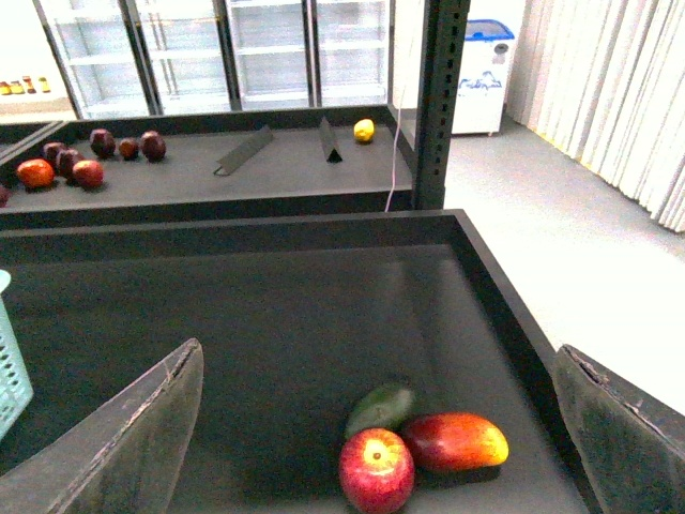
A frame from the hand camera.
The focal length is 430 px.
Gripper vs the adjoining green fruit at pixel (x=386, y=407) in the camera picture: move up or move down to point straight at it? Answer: down
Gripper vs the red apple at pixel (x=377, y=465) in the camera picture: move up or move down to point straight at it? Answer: down
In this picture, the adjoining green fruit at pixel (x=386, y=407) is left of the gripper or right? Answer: right
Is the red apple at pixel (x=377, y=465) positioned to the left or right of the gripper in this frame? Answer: right
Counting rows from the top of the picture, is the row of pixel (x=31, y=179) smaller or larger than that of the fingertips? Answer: smaller
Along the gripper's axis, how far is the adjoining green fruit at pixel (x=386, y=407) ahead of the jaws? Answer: about 27.7 centimetres
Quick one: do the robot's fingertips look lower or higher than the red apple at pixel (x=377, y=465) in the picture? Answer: higher
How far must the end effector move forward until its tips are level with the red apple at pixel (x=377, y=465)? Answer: about 19.2 centimetres
